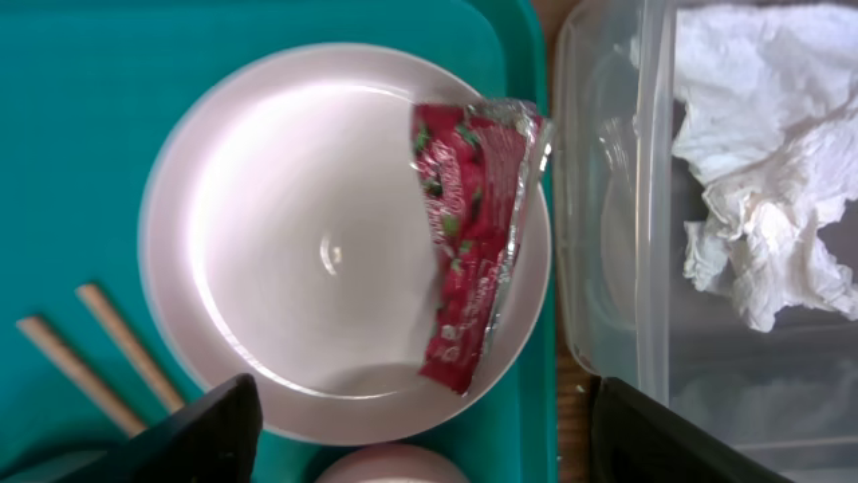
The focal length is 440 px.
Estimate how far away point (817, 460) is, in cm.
24.6
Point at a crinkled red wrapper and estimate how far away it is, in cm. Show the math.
Location: (480, 142)
Opposite edges: (480, 102), (488, 346)
Size in the image = √((488 - 480)² + (346 - 102)²) = 244 px
Actual size ≈ 10.8 cm
Distance = focal length · actual size / size in the image = 440 · 10.8 / 244 = 19.5 cm
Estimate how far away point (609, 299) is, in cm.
22.7
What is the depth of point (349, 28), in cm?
20.7
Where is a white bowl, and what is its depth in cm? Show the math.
Location: (287, 256)
Opposite edges: (231, 75), (448, 417)
Size in the image = √((448 - 231)² + (417 - 75)²) = 405 px
Actual size ≈ 18.6 cm
Distance = focal length · actual size / size in the image = 440 · 18.6 / 405 = 20.2 cm
